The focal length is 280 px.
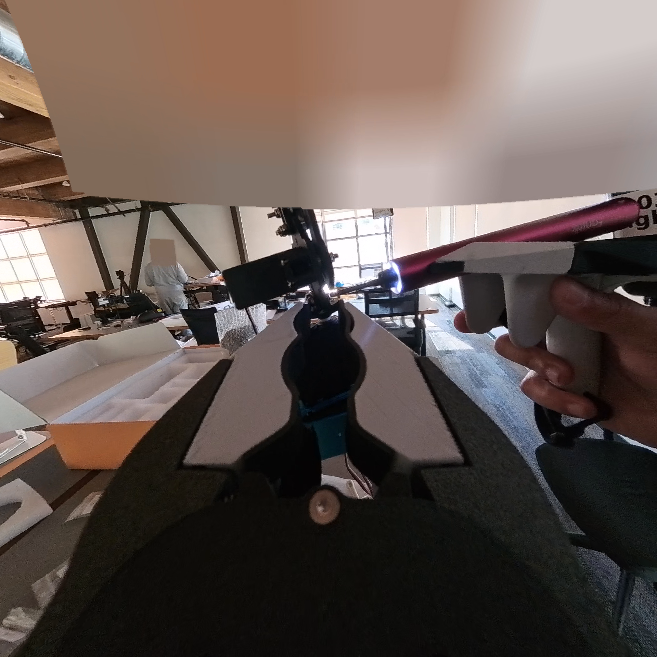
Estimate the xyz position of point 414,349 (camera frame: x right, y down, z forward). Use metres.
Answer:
(0.765, 0.183, 2.441)

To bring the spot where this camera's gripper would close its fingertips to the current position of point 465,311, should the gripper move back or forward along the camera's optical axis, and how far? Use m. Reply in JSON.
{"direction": "forward", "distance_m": 0.041}

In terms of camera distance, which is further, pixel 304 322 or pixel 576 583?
pixel 304 322

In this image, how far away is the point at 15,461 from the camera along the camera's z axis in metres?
0.600

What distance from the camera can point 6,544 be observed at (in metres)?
0.331

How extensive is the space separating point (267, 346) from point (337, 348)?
0.053 metres

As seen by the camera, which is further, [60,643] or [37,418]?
[37,418]

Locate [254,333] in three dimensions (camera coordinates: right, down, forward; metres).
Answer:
(-0.185, 0.013, 0.688)

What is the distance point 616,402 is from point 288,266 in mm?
232

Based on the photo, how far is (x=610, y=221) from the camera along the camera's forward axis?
0.553 feet

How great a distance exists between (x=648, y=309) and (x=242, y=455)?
21.4cm

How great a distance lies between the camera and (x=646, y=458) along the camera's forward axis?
1080mm

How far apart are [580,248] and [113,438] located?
56.2cm

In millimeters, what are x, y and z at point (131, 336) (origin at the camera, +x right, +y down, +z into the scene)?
(-538, 21, 751)

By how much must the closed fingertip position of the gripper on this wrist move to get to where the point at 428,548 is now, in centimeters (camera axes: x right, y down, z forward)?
(1.7, 5.1, -10.6)

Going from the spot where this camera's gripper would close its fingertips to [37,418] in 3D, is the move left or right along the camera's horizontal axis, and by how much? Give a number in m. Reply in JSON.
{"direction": "left", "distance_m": 0.453}

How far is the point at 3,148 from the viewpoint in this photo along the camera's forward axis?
3833mm

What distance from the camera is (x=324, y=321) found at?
0.463 feet

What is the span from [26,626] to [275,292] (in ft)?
1.298

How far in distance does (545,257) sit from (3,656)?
19.62 inches

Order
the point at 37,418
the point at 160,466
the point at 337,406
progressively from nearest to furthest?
1. the point at 160,466
2. the point at 337,406
3. the point at 37,418

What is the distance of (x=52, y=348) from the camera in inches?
119.42

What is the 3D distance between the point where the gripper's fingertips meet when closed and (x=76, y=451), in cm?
52.6

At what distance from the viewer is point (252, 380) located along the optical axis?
0.085 m

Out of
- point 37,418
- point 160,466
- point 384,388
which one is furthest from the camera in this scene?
point 37,418

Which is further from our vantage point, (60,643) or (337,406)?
(337,406)

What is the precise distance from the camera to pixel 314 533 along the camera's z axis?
0.159ft
